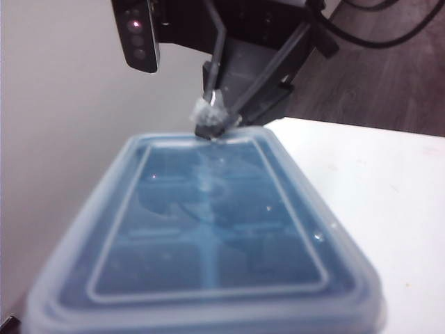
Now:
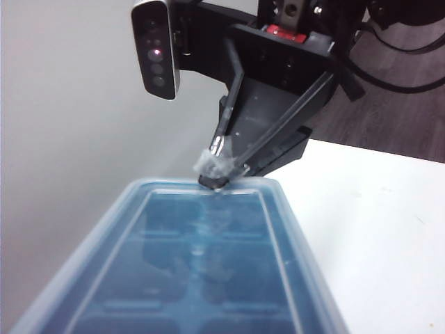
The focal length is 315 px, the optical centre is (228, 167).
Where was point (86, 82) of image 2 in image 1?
[56, 70]
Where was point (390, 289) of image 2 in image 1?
[368, 253]
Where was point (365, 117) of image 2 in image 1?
[341, 98]
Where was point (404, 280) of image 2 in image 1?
[380, 244]
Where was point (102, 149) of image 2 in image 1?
[77, 139]
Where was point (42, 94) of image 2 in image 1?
[9, 83]
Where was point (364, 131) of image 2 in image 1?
[340, 113]
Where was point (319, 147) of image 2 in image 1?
[296, 125]
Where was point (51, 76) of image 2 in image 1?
[18, 64]
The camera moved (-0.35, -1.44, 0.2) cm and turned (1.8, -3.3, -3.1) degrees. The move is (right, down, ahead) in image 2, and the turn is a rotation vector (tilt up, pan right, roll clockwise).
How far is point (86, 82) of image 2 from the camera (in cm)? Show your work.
In image 1: (56, 70)
Lens distortion: small
With the camera's turn undone = (56, 70) rotated by (-1.8, 3.3, 3.1) degrees = (85, 75)
Shift in y = 75 − 82 = -7 px, too small to triangulate
Depth by eye ≈ 62.8 cm
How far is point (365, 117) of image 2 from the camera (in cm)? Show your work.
In image 1: (341, 98)
Lens distortion: small
With the camera's turn undone = (341, 98) rotated by (-1.8, 3.3, 3.1) degrees = (365, 114)
Shift in y = 114 − 117 = -3 px, too small to triangulate
Depth by eye ≈ 164.3 cm
